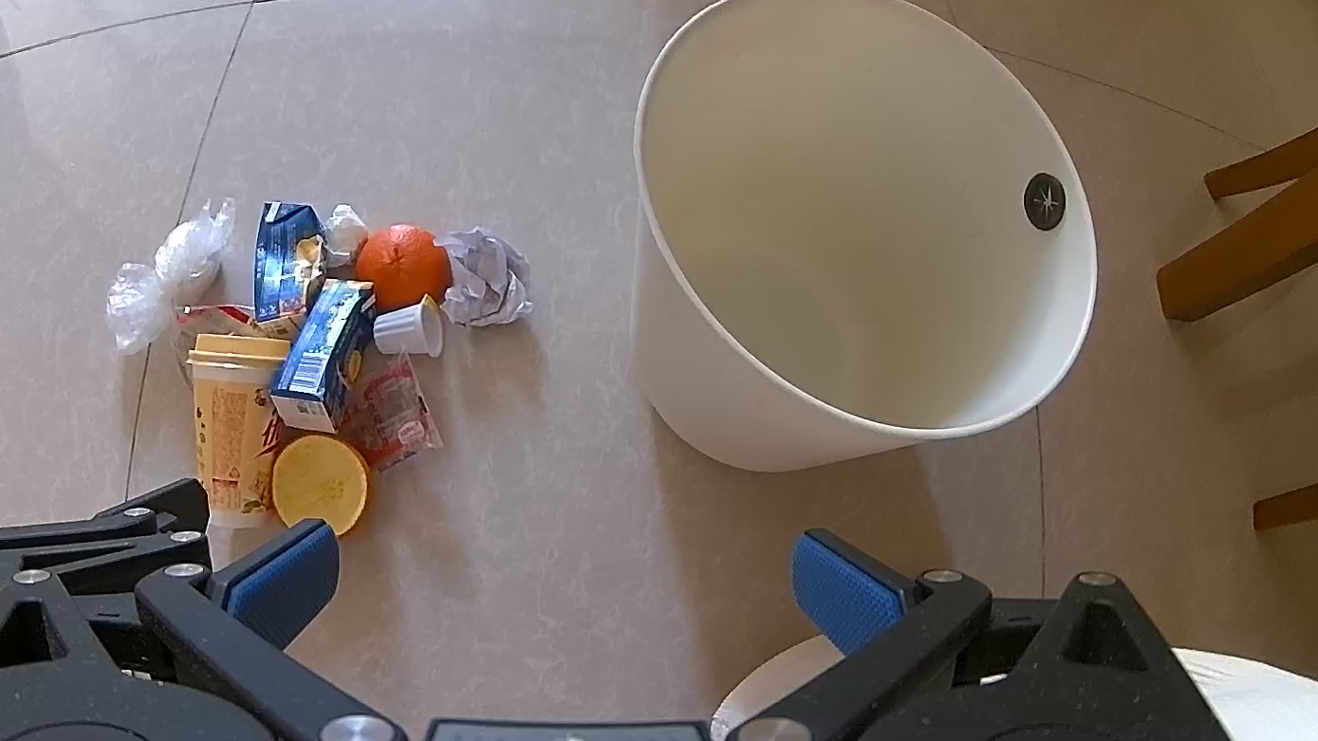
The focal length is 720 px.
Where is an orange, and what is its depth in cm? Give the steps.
Position in the image: (399, 262)
Opposite edges: (355, 275), (448, 257)
Apparent span = √((448 - 355)² + (275 - 257)²) = 95 px
True span ≈ 6.8 cm
Distance = focal length × true span / apparent span = 720 × 6.8 / 95 = 51.5 cm
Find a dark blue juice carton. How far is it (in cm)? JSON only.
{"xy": [309, 390], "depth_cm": 41.6}
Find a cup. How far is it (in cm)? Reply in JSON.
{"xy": [231, 369], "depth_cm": 43.2}
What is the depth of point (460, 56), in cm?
57.7
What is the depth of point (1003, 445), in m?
0.496
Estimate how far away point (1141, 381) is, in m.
0.527
